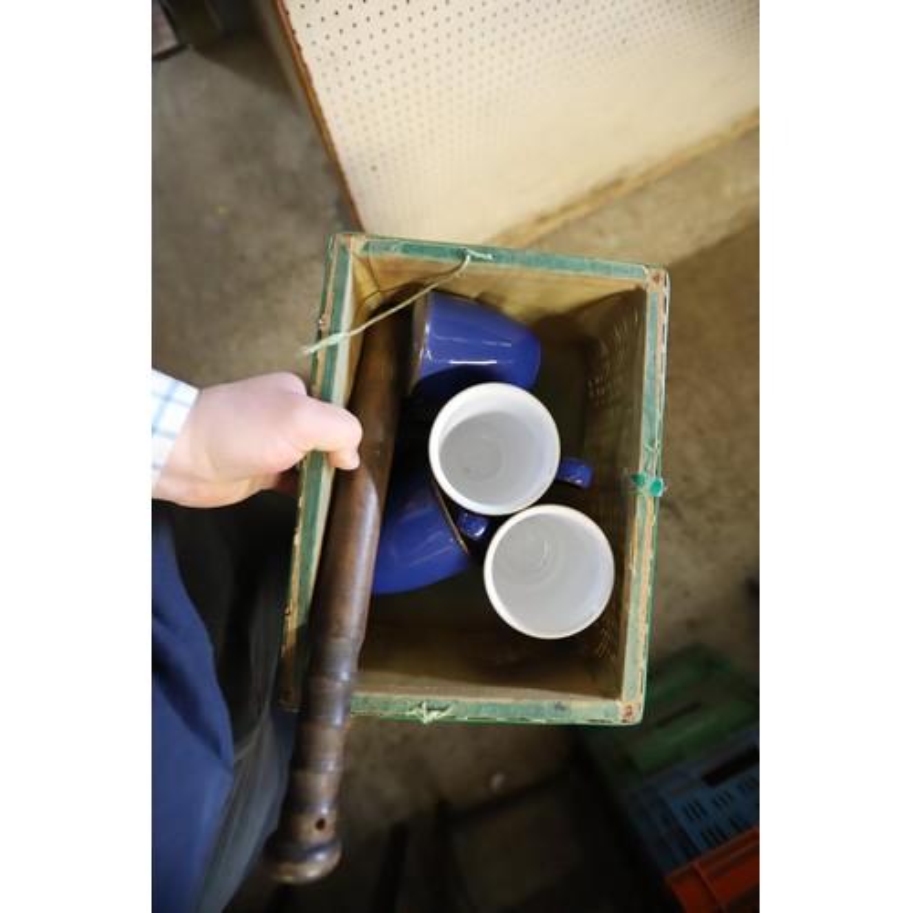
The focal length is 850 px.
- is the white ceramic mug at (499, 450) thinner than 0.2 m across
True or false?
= True.
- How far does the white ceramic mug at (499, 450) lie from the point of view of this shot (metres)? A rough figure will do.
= 0.65
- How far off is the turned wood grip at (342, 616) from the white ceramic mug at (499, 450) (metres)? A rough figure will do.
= 0.20
